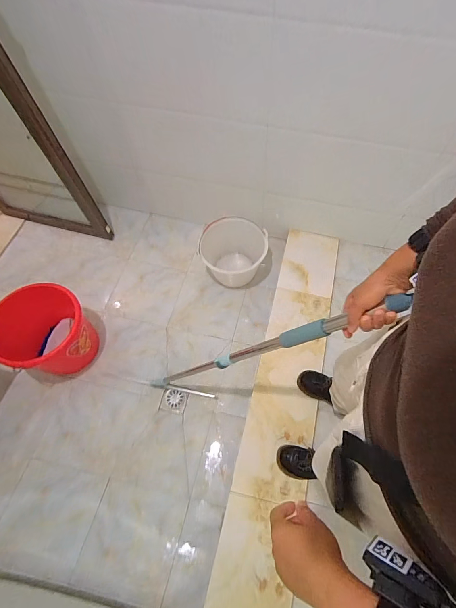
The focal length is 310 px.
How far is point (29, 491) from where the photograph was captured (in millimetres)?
1131

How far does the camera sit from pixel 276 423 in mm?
1112

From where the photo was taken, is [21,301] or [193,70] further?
[21,301]

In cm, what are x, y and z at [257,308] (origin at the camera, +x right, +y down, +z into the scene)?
(14.6, 1.9, 140.2)

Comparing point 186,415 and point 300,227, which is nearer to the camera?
point 186,415

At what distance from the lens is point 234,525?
95.2cm

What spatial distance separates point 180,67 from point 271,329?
969 mm

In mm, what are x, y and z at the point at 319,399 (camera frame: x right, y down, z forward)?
(353, 357, 1131)

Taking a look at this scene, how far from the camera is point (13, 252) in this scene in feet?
5.226

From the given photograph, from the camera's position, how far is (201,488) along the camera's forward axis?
1.127m

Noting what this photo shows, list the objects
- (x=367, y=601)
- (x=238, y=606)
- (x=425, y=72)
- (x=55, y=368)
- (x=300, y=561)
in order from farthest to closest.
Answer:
1. (x=55, y=368)
2. (x=238, y=606)
3. (x=425, y=72)
4. (x=300, y=561)
5. (x=367, y=601)

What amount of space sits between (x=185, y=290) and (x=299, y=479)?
2.966 ft

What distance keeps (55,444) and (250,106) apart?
4.533ft

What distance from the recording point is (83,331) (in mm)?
1224

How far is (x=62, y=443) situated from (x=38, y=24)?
1419 mm

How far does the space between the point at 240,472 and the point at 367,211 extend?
1.138 meters

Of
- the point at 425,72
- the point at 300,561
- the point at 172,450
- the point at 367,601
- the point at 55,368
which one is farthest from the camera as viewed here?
the point at 55,368

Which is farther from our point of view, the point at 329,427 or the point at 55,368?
the point at 55,368

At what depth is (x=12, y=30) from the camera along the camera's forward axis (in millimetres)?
1078

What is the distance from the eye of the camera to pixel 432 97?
0.832 m

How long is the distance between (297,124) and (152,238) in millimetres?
905

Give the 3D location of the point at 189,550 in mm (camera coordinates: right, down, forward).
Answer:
(-116, 807, 1034)

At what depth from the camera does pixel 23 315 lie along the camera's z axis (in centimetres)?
126.6
